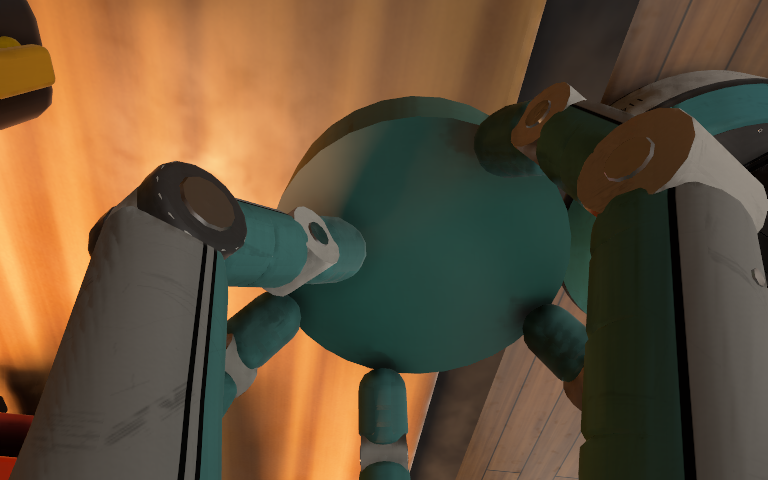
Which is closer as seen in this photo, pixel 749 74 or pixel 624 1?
pixel 624 1

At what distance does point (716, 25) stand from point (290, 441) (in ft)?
3.699

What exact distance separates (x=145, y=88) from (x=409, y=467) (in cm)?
40.2

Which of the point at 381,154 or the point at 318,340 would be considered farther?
the point at 318,340

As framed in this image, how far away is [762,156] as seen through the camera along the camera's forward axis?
76.5 cm

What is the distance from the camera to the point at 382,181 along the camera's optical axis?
0.128 metres

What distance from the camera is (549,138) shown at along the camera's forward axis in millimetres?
82

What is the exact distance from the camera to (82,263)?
0.307 meters

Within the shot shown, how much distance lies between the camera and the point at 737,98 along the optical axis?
0.761 meters

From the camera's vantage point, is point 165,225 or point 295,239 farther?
point 295,239

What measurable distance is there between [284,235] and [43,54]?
0.439 feet

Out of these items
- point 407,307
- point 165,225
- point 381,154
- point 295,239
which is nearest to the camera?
point 165,225

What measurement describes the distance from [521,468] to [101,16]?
1888 millimetres

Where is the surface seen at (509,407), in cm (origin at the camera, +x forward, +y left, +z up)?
(149.2, -43.8, -58.5)

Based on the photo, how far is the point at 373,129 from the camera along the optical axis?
12.0 cm

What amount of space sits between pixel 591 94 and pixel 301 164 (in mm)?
246

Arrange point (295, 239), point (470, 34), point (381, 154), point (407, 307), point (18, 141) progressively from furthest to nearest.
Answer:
point (18, 141) > point (470, 34) > point (407, 307) > point (381, 154) > point (295, 239)

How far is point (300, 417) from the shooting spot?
0.389 m

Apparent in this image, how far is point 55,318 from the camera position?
0.333 metres

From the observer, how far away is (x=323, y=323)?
155mm

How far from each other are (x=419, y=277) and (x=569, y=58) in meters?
0.222

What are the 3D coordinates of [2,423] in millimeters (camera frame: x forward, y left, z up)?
(329, 294, -141)

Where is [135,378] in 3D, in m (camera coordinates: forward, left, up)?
(0.045, 0.026, -0.015)
